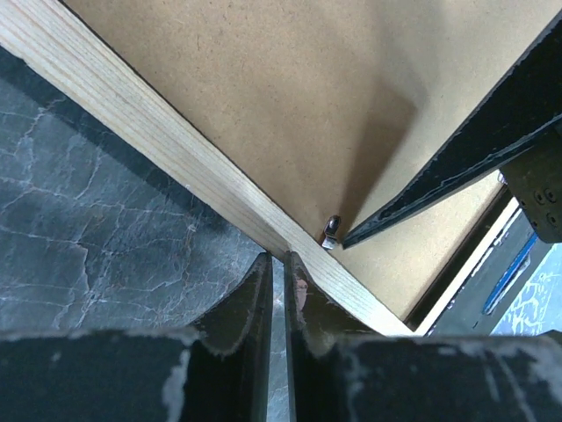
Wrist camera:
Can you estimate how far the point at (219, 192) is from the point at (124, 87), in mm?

41

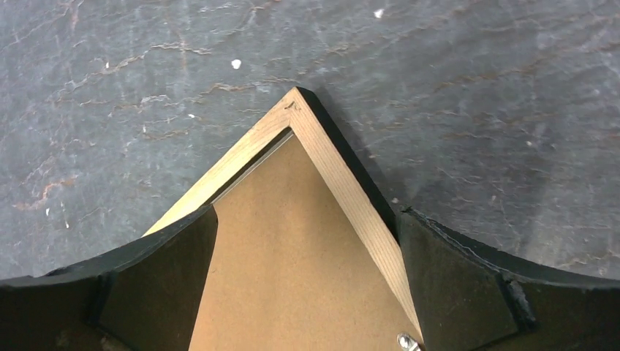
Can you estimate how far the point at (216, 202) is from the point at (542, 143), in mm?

187

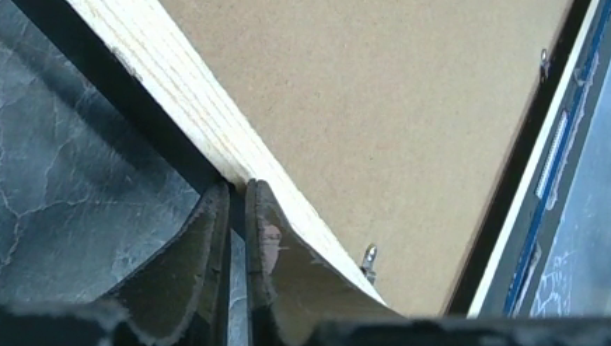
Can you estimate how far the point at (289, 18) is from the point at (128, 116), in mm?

53

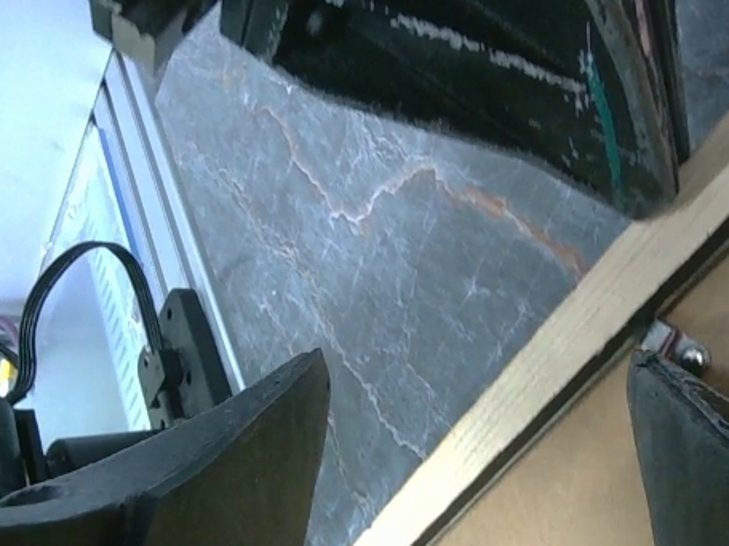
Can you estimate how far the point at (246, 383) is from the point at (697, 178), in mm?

237

